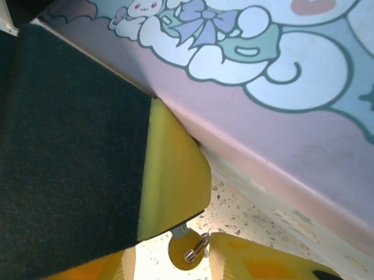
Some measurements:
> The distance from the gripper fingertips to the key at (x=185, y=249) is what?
6 mm.
